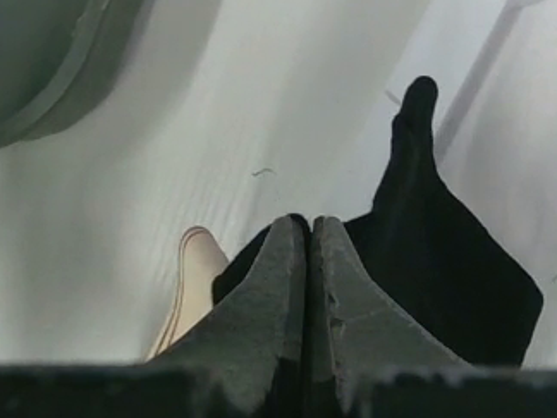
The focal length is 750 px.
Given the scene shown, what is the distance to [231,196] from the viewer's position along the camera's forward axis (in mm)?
337

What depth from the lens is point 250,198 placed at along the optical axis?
1.100 ft

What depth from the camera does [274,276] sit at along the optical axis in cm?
10.9

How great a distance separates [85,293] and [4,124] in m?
0.091

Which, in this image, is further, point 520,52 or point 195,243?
point 195,243

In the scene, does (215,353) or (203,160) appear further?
(203,160)

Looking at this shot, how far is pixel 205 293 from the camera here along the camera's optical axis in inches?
13.17

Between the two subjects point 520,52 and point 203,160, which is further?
point 203,160

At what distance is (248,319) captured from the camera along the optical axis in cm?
9.3

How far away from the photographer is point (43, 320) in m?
0.351

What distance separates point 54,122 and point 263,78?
9.7 cm

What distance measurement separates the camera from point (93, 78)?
0.326 m

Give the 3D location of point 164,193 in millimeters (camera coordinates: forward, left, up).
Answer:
(345, 52, 8)

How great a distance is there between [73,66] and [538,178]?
195 mm

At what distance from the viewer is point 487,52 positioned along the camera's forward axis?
309mm

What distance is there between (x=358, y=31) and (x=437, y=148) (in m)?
0.066

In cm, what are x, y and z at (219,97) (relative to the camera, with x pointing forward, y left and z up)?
(34.3, 2.7, 5.2)

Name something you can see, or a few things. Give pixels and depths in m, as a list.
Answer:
- black fabric (456, 267): 0.275 m
